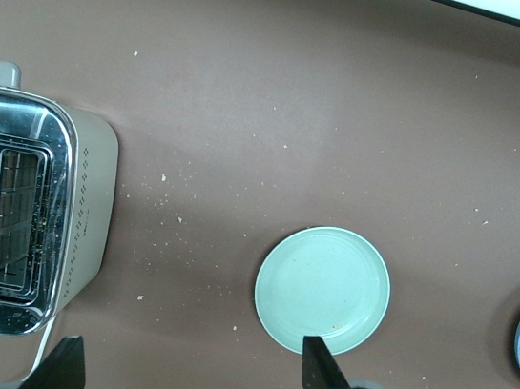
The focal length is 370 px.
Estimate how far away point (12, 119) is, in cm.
34.5
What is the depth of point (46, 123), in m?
0.346
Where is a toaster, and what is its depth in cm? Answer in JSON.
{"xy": [48, 152], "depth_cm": 35.5}
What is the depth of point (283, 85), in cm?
52.2
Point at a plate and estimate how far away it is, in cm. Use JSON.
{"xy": [323, 285], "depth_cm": 55.6}
